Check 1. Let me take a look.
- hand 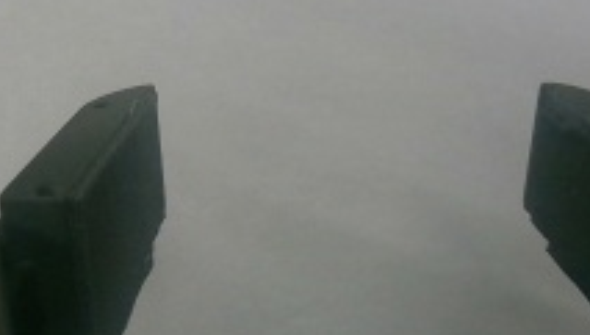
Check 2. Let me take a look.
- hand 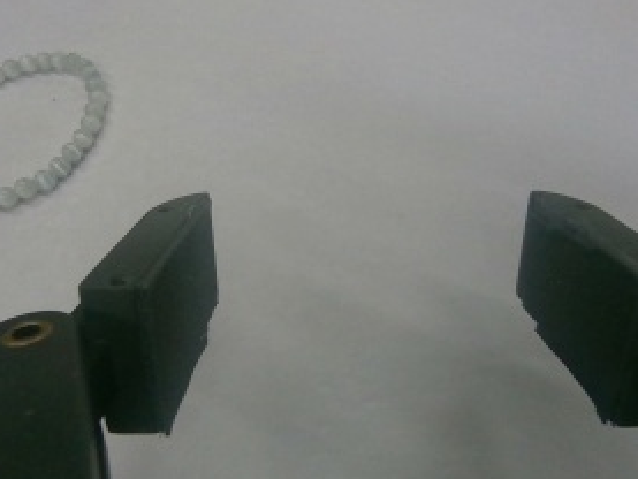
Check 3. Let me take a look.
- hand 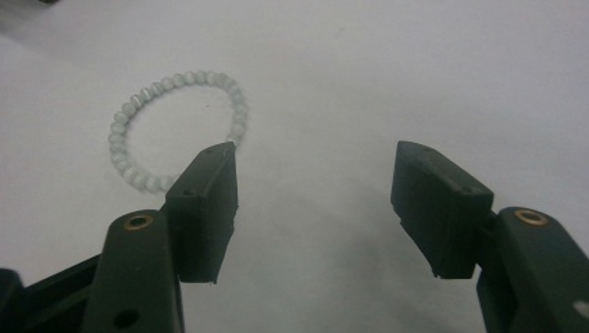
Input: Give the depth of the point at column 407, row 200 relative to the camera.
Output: ~90 mm.
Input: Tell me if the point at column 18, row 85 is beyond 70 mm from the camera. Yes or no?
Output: Yes.
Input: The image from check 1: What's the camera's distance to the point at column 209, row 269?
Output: ~124 mm.
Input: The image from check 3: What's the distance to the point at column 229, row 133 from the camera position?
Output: ~134 mm.
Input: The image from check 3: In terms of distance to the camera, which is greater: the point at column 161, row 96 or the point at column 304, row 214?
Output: The point at column 161, row 96.
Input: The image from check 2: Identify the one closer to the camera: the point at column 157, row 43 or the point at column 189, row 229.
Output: The point at column 189, row 229.
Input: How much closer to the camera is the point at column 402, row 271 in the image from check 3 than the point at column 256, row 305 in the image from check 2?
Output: 21 mm.
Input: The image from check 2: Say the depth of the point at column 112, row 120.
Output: ~164 mm.
